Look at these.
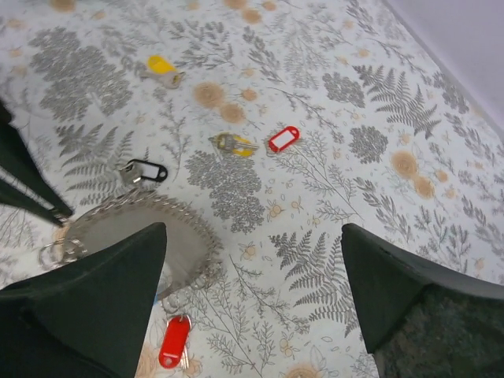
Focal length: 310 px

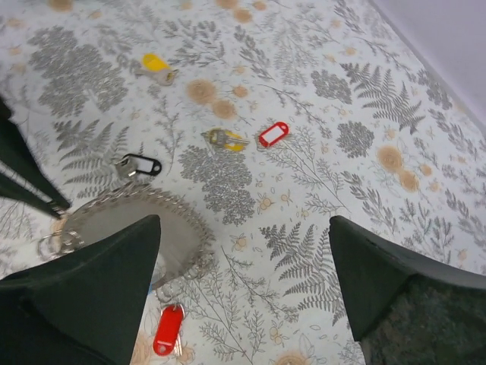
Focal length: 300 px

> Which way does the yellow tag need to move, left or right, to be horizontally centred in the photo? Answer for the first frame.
right
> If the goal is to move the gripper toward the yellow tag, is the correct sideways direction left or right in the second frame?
left
